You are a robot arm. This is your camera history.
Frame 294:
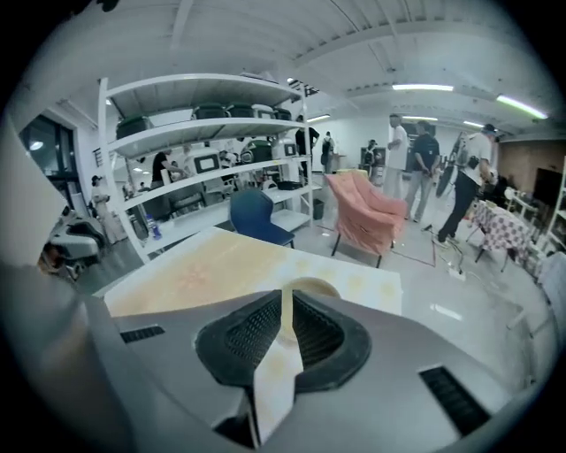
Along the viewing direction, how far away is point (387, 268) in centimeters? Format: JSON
{"result_cm": 115}
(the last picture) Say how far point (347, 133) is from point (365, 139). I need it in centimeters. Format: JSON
{"result_cm": 72}
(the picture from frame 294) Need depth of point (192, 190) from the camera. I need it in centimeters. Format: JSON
{"result_cm": 175}
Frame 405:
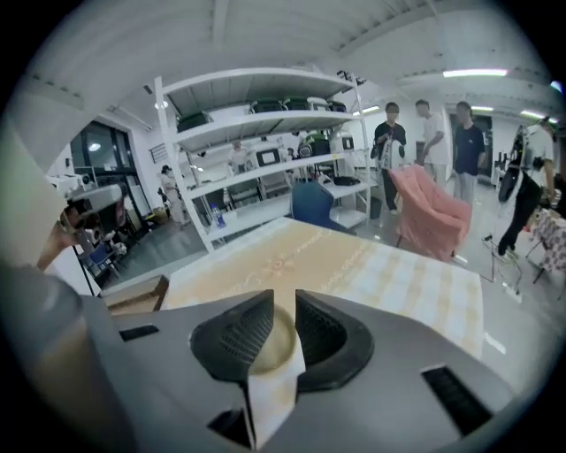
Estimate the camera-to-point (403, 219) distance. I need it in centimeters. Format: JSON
{"result_cm": 95}
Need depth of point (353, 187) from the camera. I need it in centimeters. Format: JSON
{"result_cm": 156}
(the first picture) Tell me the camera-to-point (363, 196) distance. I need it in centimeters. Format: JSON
{"result_cm": 134}
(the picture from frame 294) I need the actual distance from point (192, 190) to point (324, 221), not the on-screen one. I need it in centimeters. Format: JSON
{"result_cm": 214}
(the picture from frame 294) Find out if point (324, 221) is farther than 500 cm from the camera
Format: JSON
{"result": false}
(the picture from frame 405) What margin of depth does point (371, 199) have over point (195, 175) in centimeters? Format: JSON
{"result_cm": 63}
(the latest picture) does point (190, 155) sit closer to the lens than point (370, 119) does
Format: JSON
{"result": true}
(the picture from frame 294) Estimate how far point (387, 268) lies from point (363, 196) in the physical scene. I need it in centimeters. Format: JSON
{"result_cm": 81}
